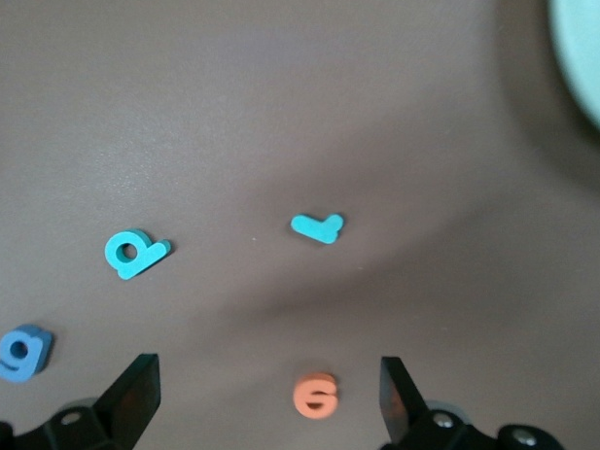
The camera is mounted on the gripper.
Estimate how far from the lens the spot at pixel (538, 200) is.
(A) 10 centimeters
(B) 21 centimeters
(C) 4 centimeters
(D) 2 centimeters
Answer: B
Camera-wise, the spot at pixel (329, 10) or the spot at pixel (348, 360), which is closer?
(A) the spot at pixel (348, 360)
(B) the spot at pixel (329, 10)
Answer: B
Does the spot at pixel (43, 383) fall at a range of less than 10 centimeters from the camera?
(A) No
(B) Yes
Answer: A
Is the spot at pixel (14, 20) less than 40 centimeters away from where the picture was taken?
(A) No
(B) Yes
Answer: B
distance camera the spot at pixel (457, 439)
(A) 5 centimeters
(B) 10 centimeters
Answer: B
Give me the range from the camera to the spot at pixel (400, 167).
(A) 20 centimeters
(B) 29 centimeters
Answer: A
